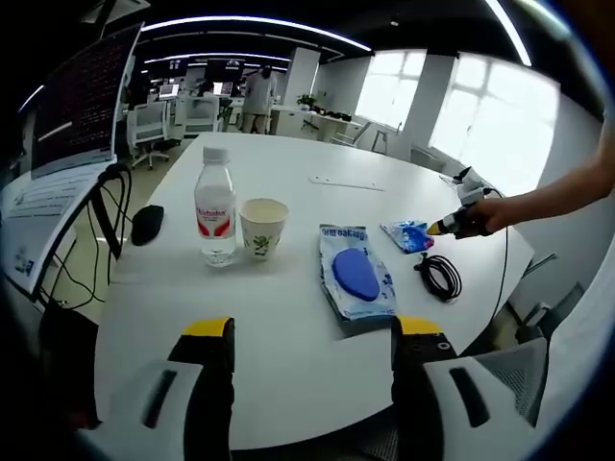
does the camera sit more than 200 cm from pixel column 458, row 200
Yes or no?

no

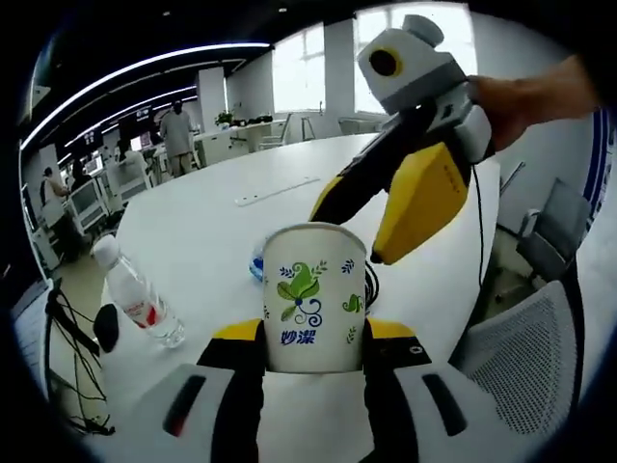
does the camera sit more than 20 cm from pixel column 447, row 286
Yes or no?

yes

